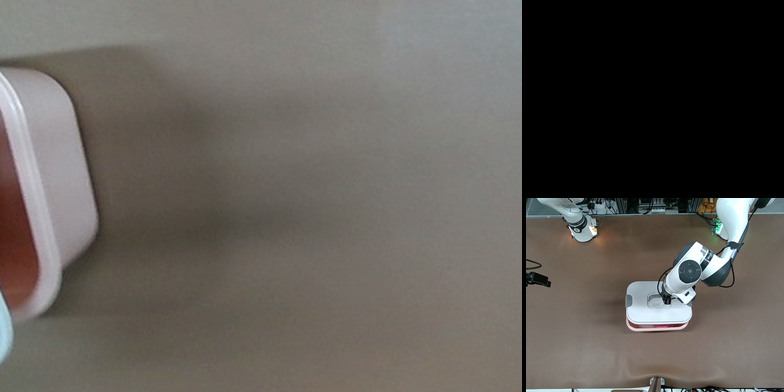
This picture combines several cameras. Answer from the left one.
Taking 0.3m as the threshold, is the box @ (41, 174) beyond it from the camera? yes
Compute the depth of the spot at (363, 59) in camera coordinates. No need to be exact. 0.57m
Distance of the spot at (362, 75) from the lens? No need to be exact. 0.58m
